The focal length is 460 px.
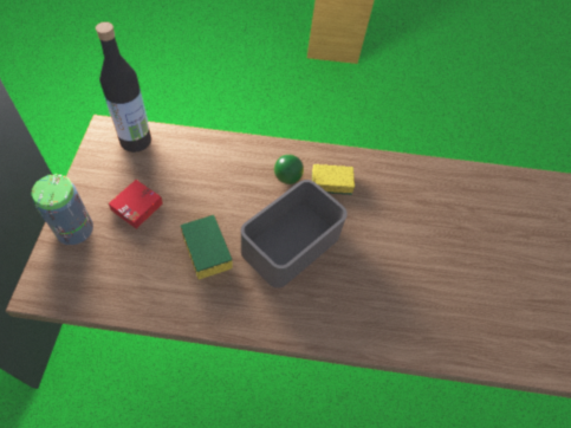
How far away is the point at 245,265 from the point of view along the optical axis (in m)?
0.92

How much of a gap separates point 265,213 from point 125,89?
373 millimetres

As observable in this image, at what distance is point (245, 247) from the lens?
0.89 meters

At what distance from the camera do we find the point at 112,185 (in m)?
1.00

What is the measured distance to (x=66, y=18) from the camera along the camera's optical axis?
246.1 cm

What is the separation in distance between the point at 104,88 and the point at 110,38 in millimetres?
108

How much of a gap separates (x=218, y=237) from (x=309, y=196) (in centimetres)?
21.3

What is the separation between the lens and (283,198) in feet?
3.01

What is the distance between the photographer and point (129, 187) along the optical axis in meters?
0.97

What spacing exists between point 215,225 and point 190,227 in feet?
0.16

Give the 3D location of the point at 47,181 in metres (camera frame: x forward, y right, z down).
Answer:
(0.822, -0.436, -0.060)

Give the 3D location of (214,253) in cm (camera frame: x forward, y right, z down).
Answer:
(88.6, -13.7, 7.7)

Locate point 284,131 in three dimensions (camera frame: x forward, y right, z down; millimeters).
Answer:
(2128, -6, -376)

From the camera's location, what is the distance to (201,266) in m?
0.87

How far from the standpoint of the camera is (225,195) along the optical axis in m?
1.01

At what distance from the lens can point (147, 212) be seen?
0.95m

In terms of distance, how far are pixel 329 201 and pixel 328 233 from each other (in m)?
0.08

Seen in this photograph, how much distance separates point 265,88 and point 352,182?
139.2 centimetres
